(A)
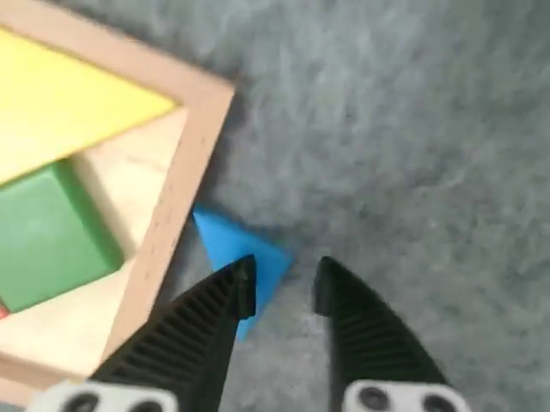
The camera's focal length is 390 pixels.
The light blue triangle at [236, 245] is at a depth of 12.0cm.
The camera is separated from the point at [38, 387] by 12.5cm.
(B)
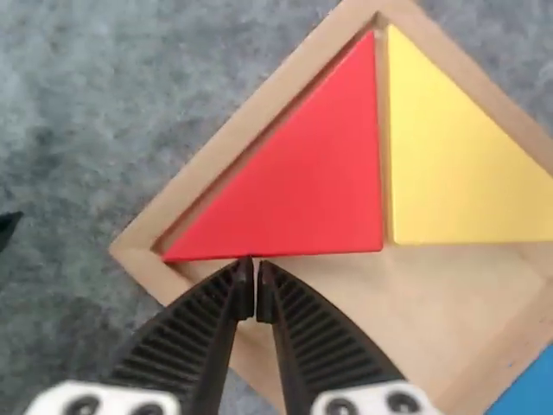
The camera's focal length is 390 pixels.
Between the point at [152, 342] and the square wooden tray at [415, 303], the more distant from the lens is the square wooden tray at [415, 303].
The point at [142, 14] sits 13.1cm from the camera.
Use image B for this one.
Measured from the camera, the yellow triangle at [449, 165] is 12.2cm away.
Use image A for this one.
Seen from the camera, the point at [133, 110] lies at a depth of 10.3cm.
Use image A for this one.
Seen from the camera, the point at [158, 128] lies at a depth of 11.1cm.
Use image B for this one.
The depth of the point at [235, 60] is 13.0cm.
